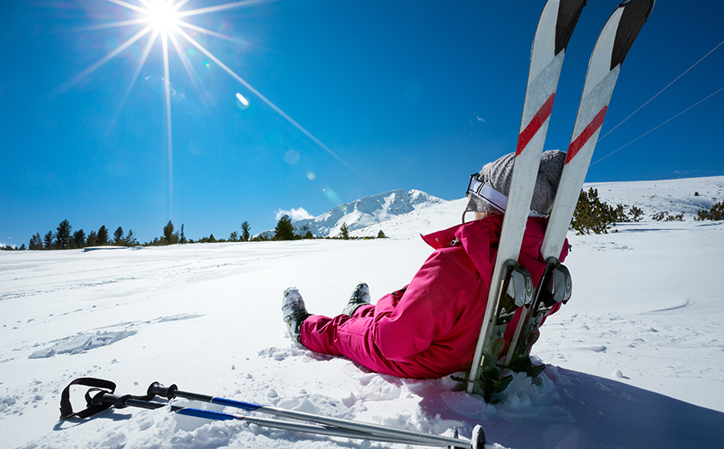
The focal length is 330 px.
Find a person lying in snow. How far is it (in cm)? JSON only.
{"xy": [437, 288], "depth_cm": 85.4}
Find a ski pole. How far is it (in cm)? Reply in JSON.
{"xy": [320, 424], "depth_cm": 75.4}
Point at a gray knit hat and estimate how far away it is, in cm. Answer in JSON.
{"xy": [503, 184], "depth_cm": 89.7}
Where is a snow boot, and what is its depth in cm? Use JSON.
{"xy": [294, 312], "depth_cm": 149.3}
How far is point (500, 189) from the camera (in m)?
0.91
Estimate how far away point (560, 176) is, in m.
0.91
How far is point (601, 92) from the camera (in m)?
0.89
